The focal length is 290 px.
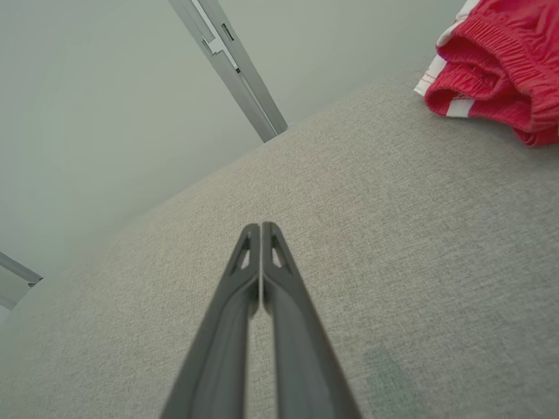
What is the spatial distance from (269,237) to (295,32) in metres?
0.62

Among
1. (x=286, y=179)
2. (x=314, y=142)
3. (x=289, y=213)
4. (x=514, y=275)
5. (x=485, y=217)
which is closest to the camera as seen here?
(x=514, y=275)

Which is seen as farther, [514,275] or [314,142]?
[314,142]

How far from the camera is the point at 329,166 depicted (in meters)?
0.28

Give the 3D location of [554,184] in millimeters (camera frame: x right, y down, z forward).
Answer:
(157, -14, 174)

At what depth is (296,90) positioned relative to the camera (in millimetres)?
667

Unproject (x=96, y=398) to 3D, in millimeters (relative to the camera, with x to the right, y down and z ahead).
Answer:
(-156, 163, 228)

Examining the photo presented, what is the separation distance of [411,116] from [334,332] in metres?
0.21

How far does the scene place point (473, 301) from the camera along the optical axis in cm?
15.5

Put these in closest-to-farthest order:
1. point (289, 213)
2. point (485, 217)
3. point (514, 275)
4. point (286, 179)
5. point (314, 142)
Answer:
point (514, 275) → point (485, 217) → point (289, 213) → point (286, 179) → point (314, 142)

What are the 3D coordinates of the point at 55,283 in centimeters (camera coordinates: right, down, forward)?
(-39.6, 13.1, 46.7)

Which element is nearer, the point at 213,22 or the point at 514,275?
the point at 514,275

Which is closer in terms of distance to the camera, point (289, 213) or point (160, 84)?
point (289, 213)

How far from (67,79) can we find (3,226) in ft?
1.95

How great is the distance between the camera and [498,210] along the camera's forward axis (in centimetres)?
18.0

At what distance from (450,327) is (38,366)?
421mm

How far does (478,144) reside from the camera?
0.718 feet

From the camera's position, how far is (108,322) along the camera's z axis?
29.1 centimetres

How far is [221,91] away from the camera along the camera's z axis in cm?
64.5

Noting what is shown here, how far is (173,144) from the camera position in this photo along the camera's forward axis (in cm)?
71.4

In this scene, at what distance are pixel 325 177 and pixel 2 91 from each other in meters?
0.80

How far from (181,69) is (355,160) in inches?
20.12

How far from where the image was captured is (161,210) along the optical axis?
43.7 centimetres
